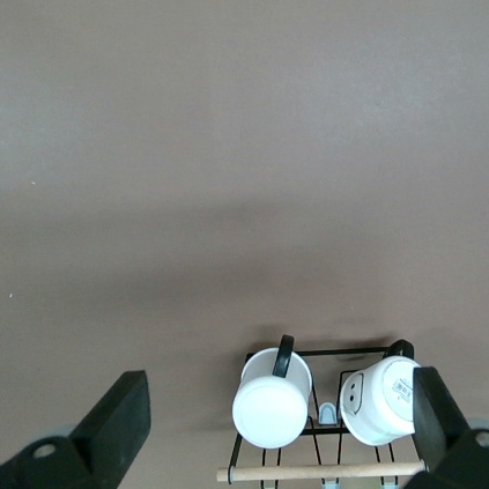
**How much reach is still needed along the approach axis to get level with the cup at pixel (271,401)?**
32.2 centimeters

**Please state the horizontal and vertical adjustment that aligns the gripper's axis with the cup at pixel (271,401).**
left: 3.2 centimeters, down: 19.2 centimeters

